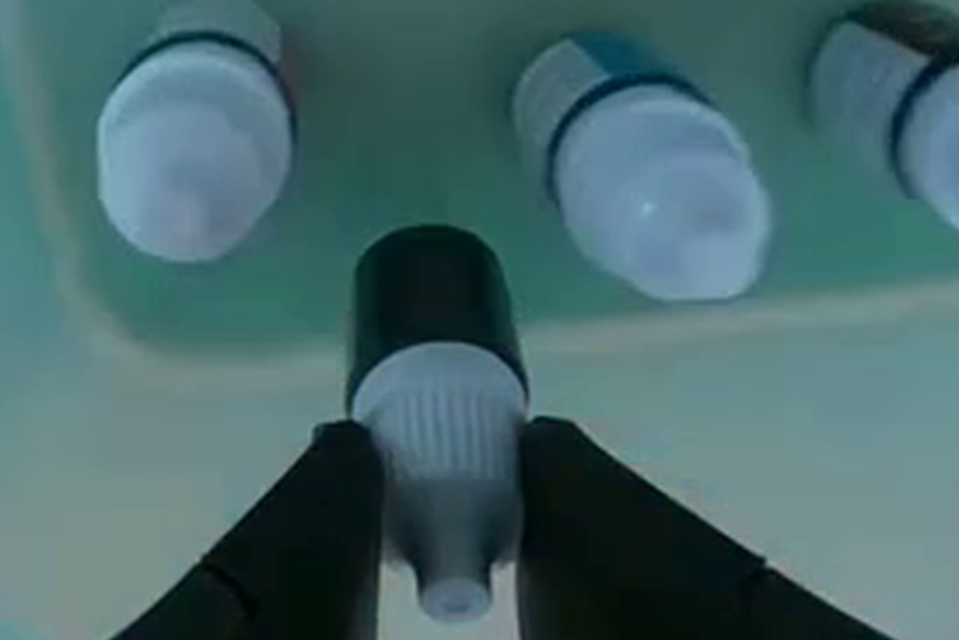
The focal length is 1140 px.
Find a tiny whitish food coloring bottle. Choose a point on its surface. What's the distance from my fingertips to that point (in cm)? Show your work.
Where the fingertips would meet: pixel (450, 480), depth ≈ 11.0 cm
Tiny whitish food coloring bottle: pixel (201, 117), depth ≈ 10.5 cm
Ahead = object depth − fingertip depth = 10.5 − 11.0 = -0.5 cm
Right of the fingertips ≈ -2.3 cm
Down from the fingertips ≈ -3.4 cm
Total distance = √(ahead² + right² + down²) = √((-0.5)² + (-2.3)² + (-3.4)²) = 4.1 cm
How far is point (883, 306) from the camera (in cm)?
15.0
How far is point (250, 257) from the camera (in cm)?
14.4
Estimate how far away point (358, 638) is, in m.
0.070
